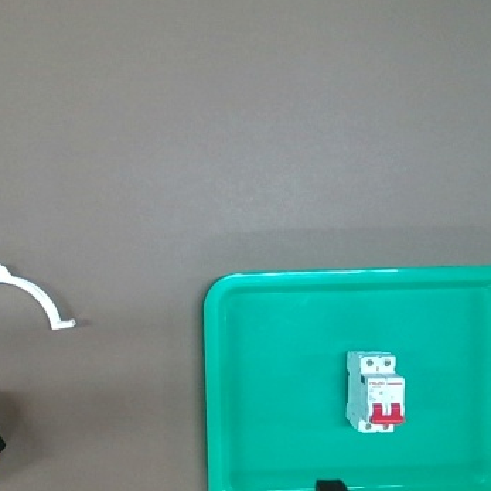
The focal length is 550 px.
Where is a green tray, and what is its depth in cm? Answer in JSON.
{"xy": [282, 328], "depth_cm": 57.6}
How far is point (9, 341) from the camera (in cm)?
57.3
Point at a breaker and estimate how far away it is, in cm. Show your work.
Location: (374, 382)
Endpoints: (348, 391), (403, 391)
Apparent size = 403 - 348 = 55 px
Physical size: about 5.6 cm
Distance from the camera = focal length * physical size / apparent size = 550 * 5.6 / 55 = 56.0 cm
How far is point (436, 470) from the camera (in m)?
0.593
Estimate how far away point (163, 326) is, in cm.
57.4
